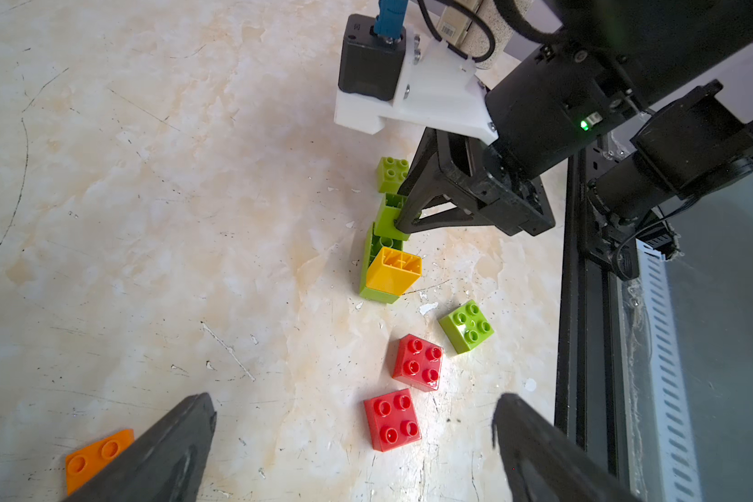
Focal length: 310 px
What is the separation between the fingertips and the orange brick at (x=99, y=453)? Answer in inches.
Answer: 7.2 inches
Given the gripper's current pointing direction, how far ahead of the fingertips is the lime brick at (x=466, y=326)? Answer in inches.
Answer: 5.6 inches
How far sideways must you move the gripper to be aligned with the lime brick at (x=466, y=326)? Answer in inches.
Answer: right: 4.0 inches
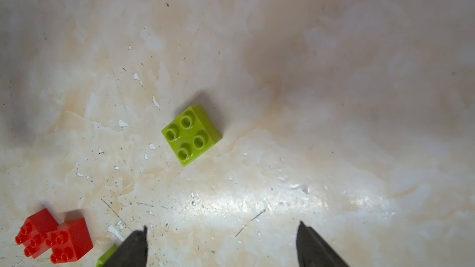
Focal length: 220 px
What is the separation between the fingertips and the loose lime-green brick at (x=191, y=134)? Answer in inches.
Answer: 3.2 inches
